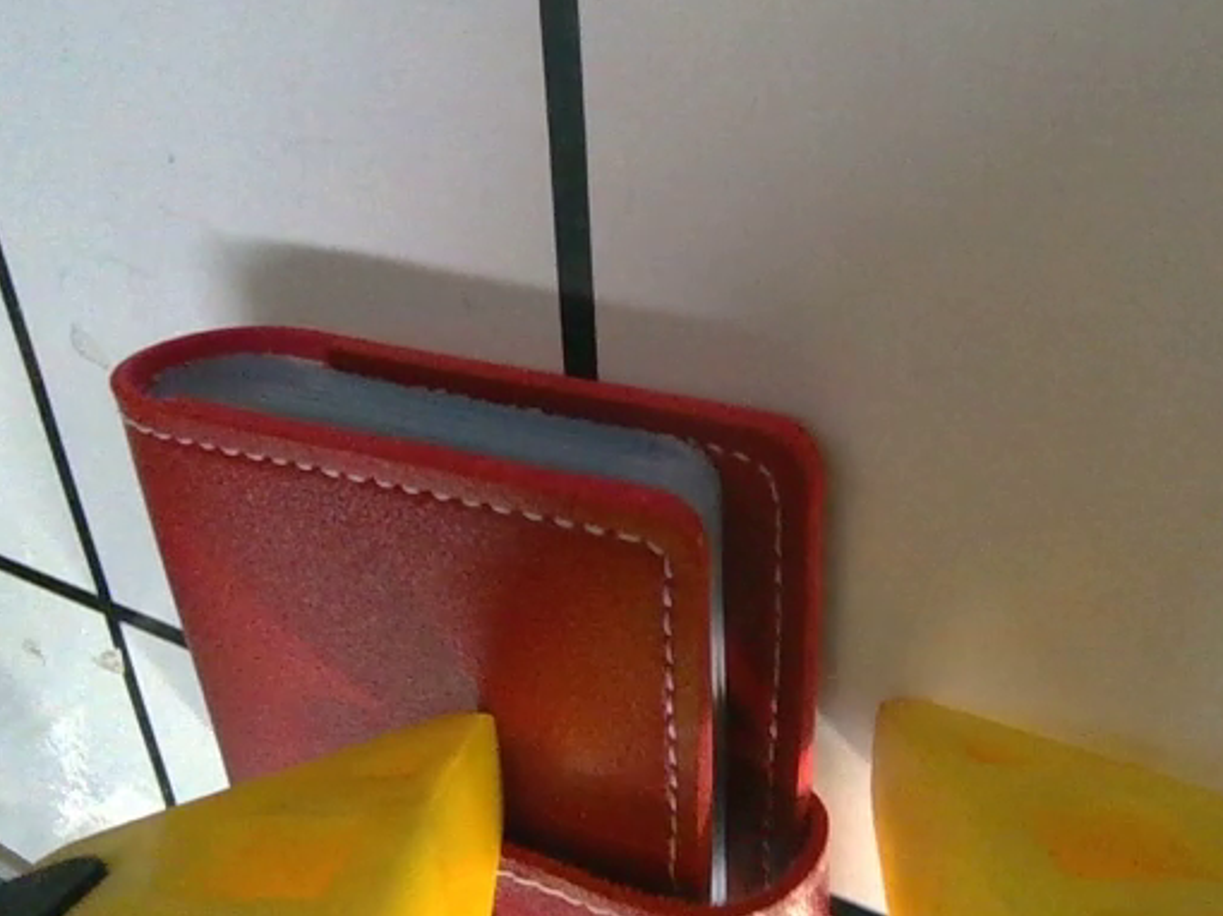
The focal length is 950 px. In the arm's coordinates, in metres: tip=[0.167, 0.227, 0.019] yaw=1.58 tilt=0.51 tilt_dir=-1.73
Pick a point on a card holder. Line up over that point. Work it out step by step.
Card holder: at (497, 591)
Spot straight below the gripper: (684, 757)
Offset right in the picture ≈ -0.014 m
Offset up in the picture ≈ 0.020 m
Picture right, in the arm's axes = (cos(yaw), sin(yaw)) = (cos(1.58), sin(1.58)) = (-0.009, 1.000)
Picture up, in the arm's axes = (-sin(yaw), cos(yaw)) = (-1.000, -0.009)
Move = offset right × picture right + offset up × picture up = -0.014 × (-0.009, 1.000) + 0.020 × (-1.000, -0.009) = (-0.020, -0.014) m
Target = tip + move = (0.167, 0.227) + (-0.020, -0.014) = (0.147, 0.213) m
Length of the move = √((-0.020)² + (-0.014)²) = 0.024 m
Lined up to begin with (within 0.02 m)? 0.024 ≥ 0.02, so no
